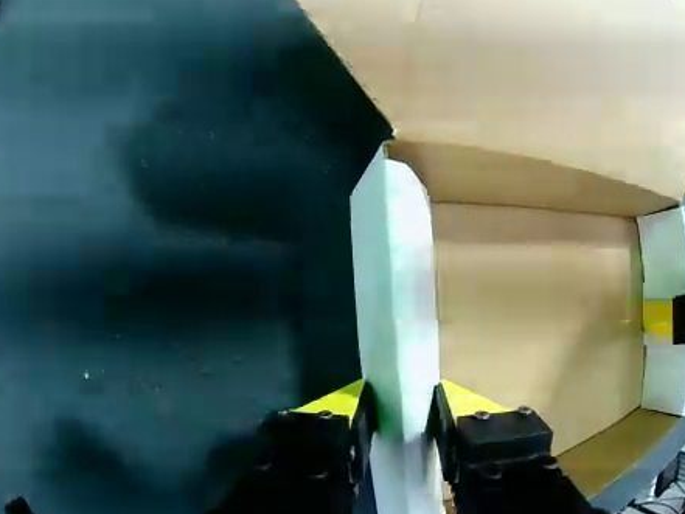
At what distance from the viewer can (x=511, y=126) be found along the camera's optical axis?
3.02 inches

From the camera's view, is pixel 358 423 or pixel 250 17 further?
pixel 250 17

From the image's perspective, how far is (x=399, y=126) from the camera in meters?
0.077

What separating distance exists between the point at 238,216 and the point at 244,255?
14mm

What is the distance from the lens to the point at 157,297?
4.11 inches

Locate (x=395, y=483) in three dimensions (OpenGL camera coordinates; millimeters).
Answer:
(14, -76, -90)

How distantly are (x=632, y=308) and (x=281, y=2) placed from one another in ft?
0.842

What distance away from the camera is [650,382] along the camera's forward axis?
128mm

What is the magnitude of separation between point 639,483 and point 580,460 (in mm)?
152

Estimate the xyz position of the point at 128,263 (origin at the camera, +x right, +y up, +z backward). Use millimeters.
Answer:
(-81, -2, -103)

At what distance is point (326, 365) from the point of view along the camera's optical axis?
112 mm

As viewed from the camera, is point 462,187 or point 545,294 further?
point 545,294

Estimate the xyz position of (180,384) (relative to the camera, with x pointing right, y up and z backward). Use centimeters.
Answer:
(-6.1, -4.5, -10.3)

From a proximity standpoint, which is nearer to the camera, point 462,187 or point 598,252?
point 462,187

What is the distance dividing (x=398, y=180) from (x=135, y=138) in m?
0.105

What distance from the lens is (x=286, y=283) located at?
11.3cm

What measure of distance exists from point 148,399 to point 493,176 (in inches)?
5.80

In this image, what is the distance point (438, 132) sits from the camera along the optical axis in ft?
0.253

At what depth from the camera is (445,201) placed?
12.0 cm

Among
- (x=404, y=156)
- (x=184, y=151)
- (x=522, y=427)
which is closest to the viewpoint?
(x=522, y=427)

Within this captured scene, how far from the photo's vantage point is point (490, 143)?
3.16 inches

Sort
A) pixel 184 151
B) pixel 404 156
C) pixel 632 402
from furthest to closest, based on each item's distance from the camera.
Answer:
pixel 632 402
pixel 184 151
pixel 404 156

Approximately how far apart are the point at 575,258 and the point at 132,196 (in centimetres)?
19.8
